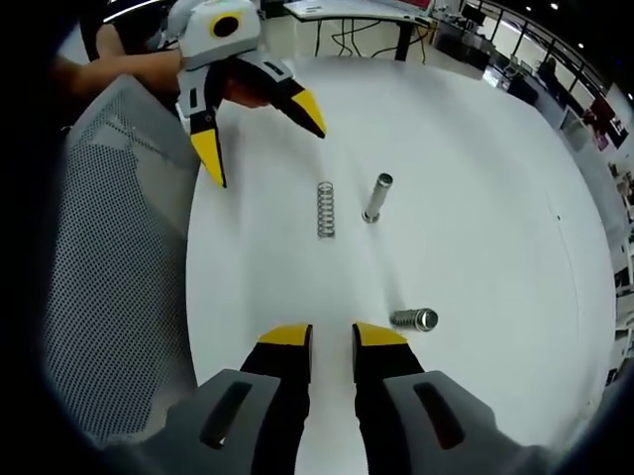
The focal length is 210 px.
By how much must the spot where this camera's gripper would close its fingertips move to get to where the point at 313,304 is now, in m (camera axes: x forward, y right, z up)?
(0.041, -0.014, 0.004)

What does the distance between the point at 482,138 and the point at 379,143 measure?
223 millimetres

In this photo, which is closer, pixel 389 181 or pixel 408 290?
pixel 389 181

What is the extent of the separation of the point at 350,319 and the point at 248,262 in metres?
0.102

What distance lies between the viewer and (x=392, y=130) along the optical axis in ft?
0.832

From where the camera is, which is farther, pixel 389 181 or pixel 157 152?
pixel 157 152

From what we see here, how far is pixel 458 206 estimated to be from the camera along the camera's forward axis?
20.6cm

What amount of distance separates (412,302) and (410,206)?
97 millimetres

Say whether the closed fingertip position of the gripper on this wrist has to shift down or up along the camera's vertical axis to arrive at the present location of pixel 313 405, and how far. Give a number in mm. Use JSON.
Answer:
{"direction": "down", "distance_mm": 79}

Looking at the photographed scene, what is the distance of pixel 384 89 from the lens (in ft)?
1.001

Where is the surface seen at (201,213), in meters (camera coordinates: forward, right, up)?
(0.202, -0.136, 0.023)

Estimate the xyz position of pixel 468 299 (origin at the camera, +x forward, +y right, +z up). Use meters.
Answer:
(0.164, 0.140, -0.064)

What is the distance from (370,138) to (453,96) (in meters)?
0.297

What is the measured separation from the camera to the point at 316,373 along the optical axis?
14.2 centimetres

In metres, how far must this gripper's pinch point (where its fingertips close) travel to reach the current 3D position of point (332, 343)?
0.038

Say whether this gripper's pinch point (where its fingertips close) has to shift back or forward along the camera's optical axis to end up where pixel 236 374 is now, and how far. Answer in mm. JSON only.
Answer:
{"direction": "back", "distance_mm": 67}

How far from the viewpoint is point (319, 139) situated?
0.795ft

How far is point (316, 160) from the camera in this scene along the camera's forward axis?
227 mm

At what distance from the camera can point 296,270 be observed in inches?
6.99

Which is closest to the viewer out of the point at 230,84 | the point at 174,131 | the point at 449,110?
the point at 230,84

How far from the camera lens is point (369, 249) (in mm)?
185

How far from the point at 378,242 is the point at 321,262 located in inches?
2.18

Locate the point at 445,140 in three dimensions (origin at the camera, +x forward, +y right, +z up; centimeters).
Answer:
(25.3, 17.9, 14.0)

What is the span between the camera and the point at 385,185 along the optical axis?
0.468ft

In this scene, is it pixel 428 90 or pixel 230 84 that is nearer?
pixel 230 84

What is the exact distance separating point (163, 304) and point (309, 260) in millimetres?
162

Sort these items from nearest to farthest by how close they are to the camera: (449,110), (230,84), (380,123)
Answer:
(230,84)
(380,123)
(449,110)
